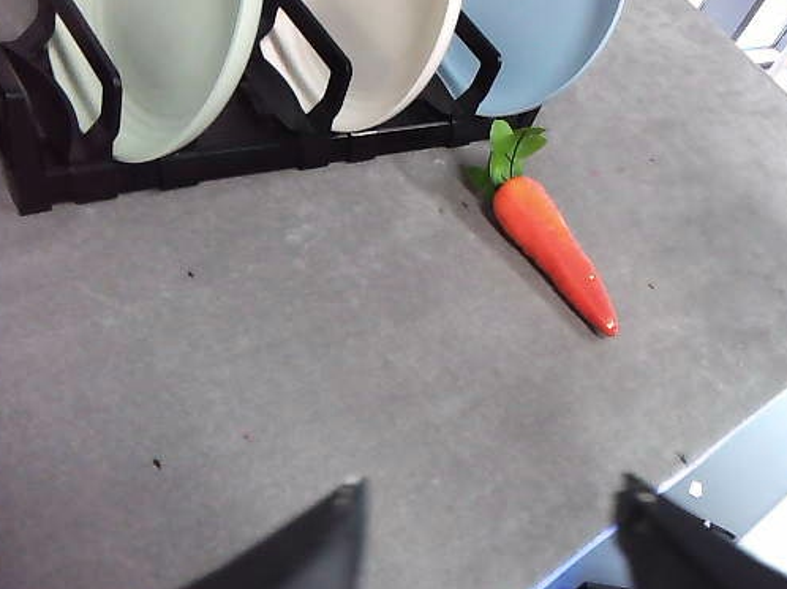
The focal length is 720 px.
Query: How long is a straight line from the fingertips to the cream-white round plate at (x=177, y=33)?
Result: Around 38.7 cm to the cream-white round plate at (x=177, y=33).
Query: Looking down from my wrist, is the carrot off to my left?
Result: no
Query: how far till the fingertips are even with the carrot
Result: 41.4 cm in the pointing direction.
